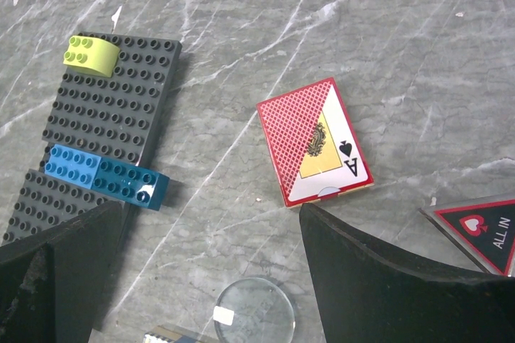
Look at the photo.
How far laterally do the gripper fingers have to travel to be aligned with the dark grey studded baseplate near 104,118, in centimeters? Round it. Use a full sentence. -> Seen from the wrist camera, the dark grey studded baseplate near 104,118 is offset from the fingertips by 11 centimeters left.
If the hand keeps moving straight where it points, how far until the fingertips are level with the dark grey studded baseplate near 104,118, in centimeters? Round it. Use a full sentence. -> The forward offset of the dark grey studded baseplate near 104,118 from the gripper's fingertips along the gripper's pointing direction is 15 centimeters.
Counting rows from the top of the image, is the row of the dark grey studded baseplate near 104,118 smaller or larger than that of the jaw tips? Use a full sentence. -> The row number is smaller for the dark grey studded baseplate near 104,118.
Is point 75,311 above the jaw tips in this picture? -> No.
